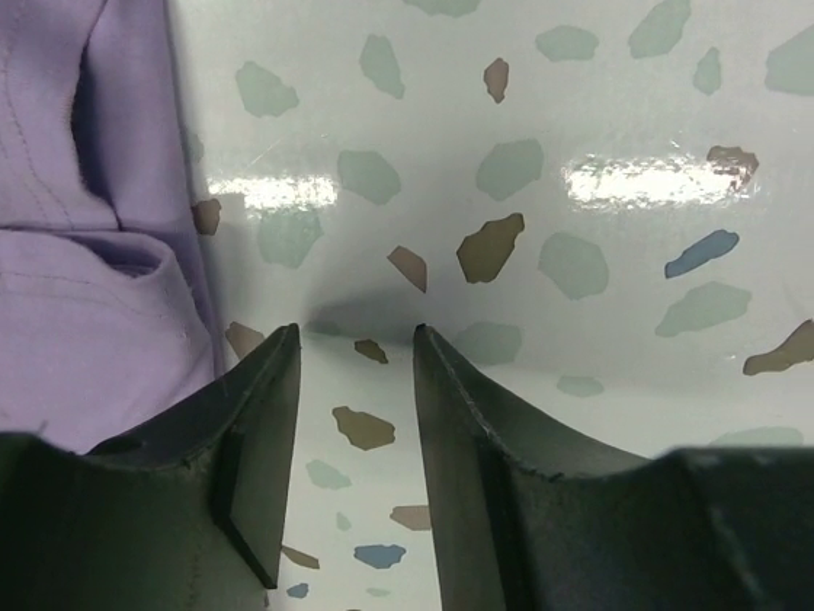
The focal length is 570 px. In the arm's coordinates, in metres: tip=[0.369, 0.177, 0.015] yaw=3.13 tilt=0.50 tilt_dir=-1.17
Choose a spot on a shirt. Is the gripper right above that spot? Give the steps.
Shirt: pixel (16, 131)
Where the gripper would land: (359, 330)
Gap right in the image: about -0.077 m
Gap up in the image: about 0.053 m
Image right, in the arm's axes = (cos(yaw), sin(yaw)) = (cos(3.13), sin(3.13)) = (-1.000, 0.012)
Image up, in the arm's axes = (-sin(yaw), cos(yaw)) = (-0.012, -1.000)
Move = gap right * image right + gap up * image up = -0.077 * (-1.000, 0.012) + 0.053 * (-0.012, -1.000) = (0.076, -0.054) m
Target = tip + move = (0.369, 0.177) + (0.076, -0.054) = (0.445, 0.123) m
Distance to move = sqrt(0.076^2 + (-0.054)^2) = 0.093 m
Lined up (within 0.02 m)? 0.093 >= 0.02, so no
